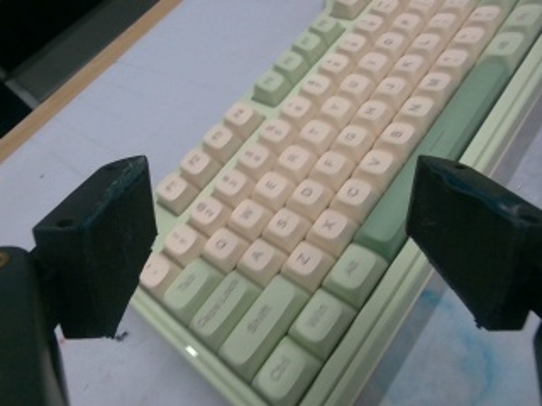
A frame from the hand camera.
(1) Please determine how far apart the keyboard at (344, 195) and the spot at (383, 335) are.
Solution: around 6.0 cm
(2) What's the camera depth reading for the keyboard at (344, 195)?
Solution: around 16.5 cm
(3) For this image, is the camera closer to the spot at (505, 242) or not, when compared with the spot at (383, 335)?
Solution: yes
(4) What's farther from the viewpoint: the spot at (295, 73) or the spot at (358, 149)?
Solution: the spot at (295, 73)
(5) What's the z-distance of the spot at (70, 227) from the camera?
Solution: around 6.9 cm
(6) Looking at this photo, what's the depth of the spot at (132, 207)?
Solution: around 9.2 cm
